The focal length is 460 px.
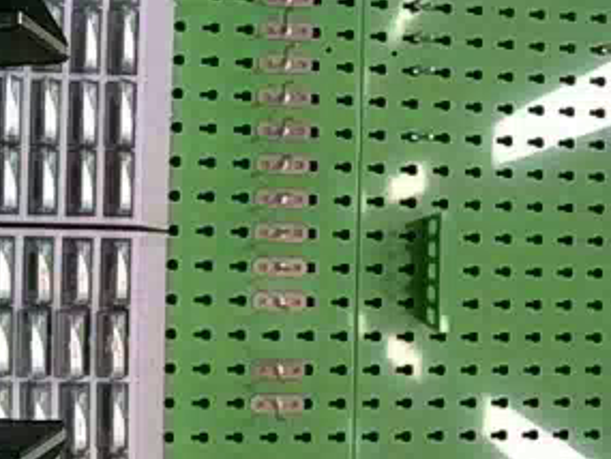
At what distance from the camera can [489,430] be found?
0.690m

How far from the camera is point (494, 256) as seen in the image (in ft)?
2.302

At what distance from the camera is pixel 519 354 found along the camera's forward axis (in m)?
0.699

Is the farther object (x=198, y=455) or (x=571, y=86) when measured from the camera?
(x=571, y=86)

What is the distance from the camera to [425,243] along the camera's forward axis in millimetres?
671

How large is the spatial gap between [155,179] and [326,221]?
0.813 feet

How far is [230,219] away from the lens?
672 millimetres

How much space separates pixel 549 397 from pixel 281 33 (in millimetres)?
681

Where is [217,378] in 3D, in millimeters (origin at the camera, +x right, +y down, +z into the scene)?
(-127, 216, 661)

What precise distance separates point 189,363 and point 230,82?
0.412 metres

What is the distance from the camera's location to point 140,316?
529 millimetres

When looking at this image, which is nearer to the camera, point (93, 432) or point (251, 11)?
point (93, 432)

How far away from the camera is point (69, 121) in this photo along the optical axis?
0.510 m

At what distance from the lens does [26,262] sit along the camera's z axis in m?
0.498

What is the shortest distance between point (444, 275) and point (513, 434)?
0.288 m

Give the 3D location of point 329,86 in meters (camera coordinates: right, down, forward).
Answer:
(0.034, -0.211, 0.692)

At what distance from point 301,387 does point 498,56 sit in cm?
57.9

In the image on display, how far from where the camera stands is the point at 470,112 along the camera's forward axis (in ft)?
2.324

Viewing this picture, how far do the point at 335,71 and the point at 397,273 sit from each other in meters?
0.312

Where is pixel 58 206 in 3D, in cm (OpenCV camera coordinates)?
(-27.4, -2.5, 50.7)

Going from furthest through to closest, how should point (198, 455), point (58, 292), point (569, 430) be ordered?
1. point (569, 430)
2. point (198, 455)
3. point (58, 292)

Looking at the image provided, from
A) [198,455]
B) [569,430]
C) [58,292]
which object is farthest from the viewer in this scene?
[569,430]
